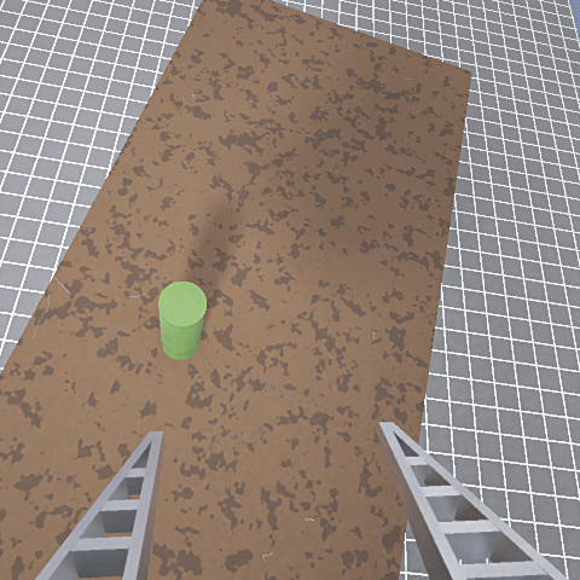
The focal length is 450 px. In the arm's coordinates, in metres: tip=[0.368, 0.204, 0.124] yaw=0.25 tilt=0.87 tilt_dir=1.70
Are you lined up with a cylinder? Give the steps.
Cylinder: pixel (181, 319)
Spot straight below the gripper: (221, 452)
Gap right in the picture ≈ -0.025 m
Gap up in the picture ≈ 0.057 m
Picture right, in the arm's axes = (cos(yaw), sin(yaw)) = (cos(0.25), sin(0.25)) = (0.969, 0.247)
Picture up, in the arm's axes = (-sin(yaw), cos(yaw)) = (-0.247, 0.969)
Move = gap right × picture right + gap up × picture up = -0.025 × (0.969, 0.247) + 0.057 × (-0.247, 0.969) = (-0.038, 0.049) m
Target = tip + move = (0.368, 0.204) + (-0.038, 0.049) = (0.330, 0.253) m
Distance to move = √((-0.038)² + 0.049²) = 0.062 m
Lined up (within 0.02 m)? 0.062 ≥ 0.02, so no
